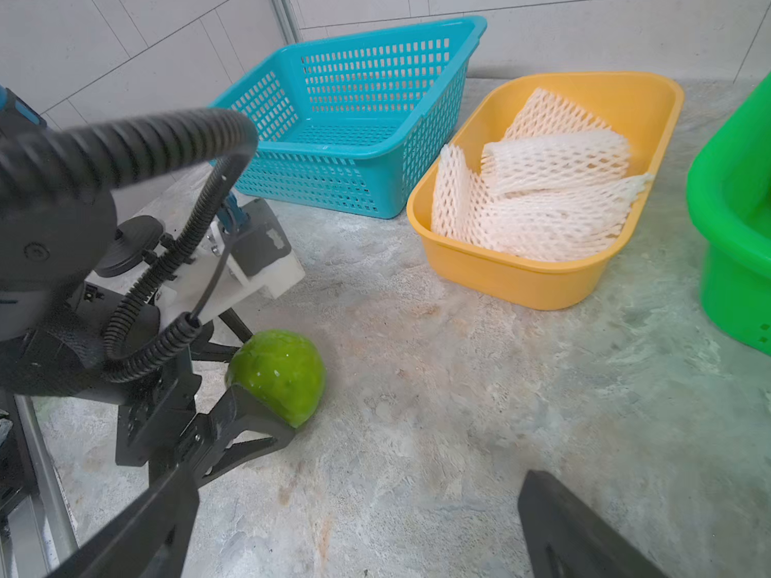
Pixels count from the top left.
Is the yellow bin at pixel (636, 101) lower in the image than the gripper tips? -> no
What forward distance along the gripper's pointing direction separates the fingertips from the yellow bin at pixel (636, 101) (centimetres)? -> 30.4 centimetres
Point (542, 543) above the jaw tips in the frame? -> no
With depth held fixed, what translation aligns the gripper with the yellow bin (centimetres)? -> 26.1 centimetres to the right and 9.0 centimetres up
